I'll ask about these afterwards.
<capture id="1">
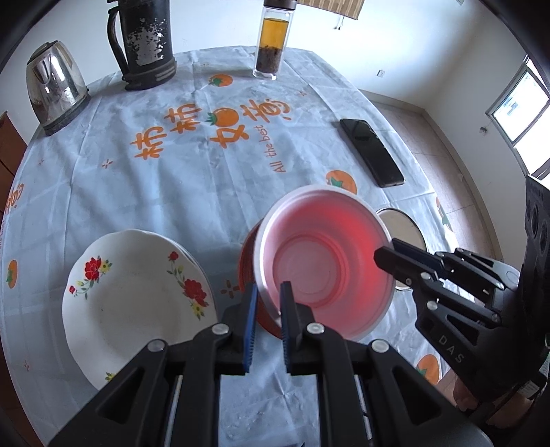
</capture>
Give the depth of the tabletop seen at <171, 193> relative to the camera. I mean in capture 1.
Approx. 0.246 m

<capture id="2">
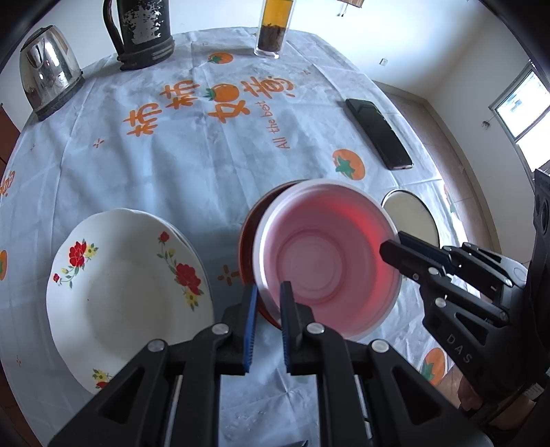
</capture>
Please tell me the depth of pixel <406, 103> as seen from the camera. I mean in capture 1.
Approx. 2.041 m

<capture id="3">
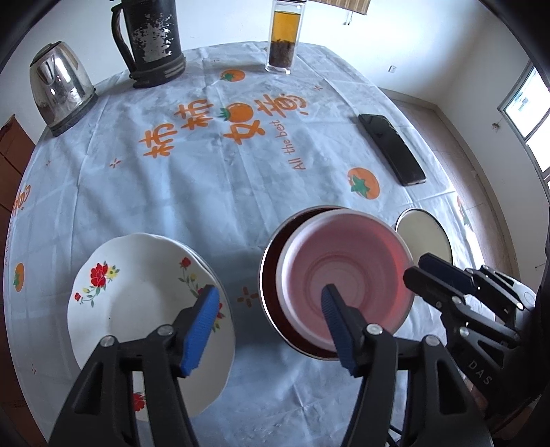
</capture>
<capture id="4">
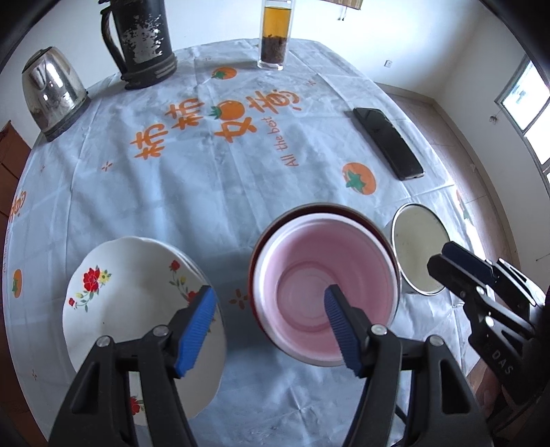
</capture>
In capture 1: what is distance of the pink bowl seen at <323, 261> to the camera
Approx. 0.184 m

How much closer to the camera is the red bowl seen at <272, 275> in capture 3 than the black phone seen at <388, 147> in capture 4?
0.131 m

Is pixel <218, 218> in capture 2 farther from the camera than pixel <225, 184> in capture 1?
No

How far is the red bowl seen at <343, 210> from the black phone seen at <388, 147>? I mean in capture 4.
Approx. 0.214 m

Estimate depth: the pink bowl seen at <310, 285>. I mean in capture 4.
Approx. 0.183 m

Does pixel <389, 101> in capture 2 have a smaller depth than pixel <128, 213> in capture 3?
No

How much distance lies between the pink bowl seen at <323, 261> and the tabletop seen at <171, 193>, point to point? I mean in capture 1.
Approx. 0.201 m

